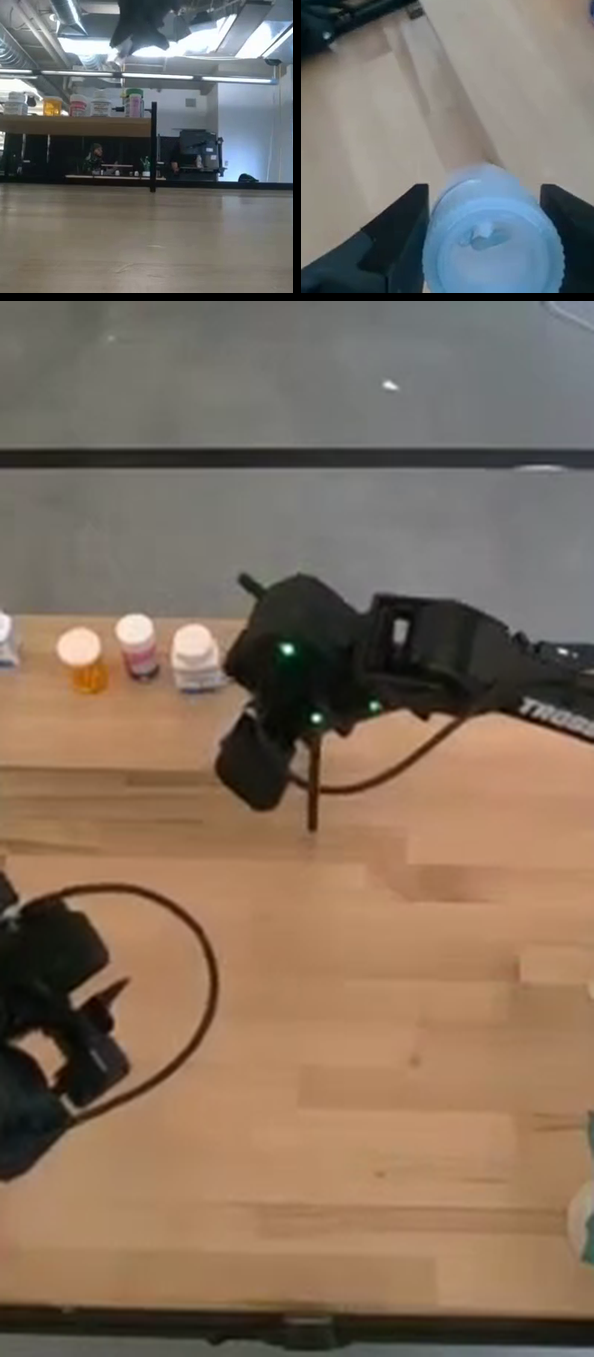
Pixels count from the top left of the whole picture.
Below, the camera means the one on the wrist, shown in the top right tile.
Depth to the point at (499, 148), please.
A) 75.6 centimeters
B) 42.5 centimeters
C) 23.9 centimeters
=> C
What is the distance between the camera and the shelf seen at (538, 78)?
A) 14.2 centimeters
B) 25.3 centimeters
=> B
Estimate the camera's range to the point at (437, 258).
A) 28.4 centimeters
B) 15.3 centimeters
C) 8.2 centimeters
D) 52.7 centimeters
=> C
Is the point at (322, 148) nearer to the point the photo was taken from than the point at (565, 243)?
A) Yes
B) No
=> B
